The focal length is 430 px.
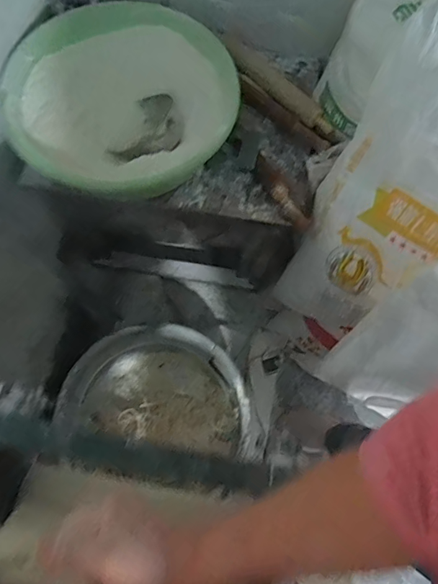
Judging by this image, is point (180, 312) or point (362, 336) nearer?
point (362, 336)

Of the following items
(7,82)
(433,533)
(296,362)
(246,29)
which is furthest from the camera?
(296,362)

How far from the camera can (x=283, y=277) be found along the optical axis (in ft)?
3.216

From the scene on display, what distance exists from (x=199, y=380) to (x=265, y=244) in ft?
1.286

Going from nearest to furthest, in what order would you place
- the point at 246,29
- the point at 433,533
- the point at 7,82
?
the point at 433,533 < the point at 7,82 < the point at 246,29

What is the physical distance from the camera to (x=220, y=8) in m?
0.906

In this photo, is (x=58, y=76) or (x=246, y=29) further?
(x=246, y=29)

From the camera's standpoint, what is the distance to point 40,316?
905 millimetres

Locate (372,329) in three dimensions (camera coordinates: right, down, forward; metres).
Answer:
(0.292, 0.072, 0.829)

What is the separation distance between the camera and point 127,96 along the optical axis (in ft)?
2.788

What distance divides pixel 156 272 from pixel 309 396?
0.548m

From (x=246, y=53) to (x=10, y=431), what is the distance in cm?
85.1

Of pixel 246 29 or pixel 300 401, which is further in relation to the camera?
pixel 300 401

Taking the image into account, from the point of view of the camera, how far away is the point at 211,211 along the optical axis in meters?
0.851

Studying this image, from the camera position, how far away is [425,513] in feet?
0.950

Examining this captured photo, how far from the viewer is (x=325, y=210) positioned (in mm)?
826

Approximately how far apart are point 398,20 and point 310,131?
23.7cm

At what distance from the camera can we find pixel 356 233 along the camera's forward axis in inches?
32.39

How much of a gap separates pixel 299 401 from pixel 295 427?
0.231 ft

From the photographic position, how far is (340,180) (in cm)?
78.0

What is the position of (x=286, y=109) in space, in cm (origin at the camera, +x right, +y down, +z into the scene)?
(14.0, -38.1, 90.2)

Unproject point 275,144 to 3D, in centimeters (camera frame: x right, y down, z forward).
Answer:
(11.8, -30.5, 89.7)

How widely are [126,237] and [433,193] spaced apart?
2.500 ft
